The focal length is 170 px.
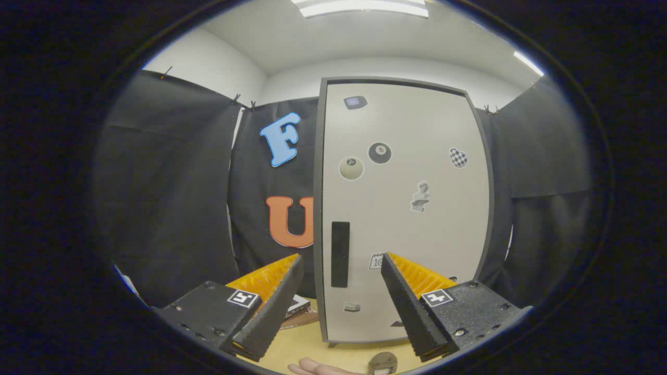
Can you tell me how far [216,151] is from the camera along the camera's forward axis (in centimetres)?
85.7

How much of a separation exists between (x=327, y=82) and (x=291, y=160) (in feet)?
2.142

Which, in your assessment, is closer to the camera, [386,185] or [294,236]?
[386,185]

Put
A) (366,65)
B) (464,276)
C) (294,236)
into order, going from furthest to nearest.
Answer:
(366,65) > (294,236) > (464,276)

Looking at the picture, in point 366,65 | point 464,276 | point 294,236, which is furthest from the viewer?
point 366,65

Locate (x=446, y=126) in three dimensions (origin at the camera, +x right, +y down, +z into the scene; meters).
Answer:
(0.244, -0.163, 0.293)

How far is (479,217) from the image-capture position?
262 millimetres

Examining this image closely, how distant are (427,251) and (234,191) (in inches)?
43.88

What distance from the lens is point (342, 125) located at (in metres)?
0.324

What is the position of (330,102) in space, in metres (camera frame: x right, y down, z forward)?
(-0.019, -0.226, 0.334)

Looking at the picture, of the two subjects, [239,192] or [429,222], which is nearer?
[429,222]

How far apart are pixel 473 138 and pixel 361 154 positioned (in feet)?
0.938

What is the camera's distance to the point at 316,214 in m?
0.315

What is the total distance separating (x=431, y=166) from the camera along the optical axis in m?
0.291

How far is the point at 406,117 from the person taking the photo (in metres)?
0.306

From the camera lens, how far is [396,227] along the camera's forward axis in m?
0.290

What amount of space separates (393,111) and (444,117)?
12.8 cm

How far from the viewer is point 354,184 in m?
0.308

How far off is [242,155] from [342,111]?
3.058 ft

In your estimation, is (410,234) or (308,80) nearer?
(410,234)

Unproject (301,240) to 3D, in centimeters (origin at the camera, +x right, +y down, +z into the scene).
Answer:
(-19.5, 31.7, 84.8)

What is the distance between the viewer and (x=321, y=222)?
0.311 meters
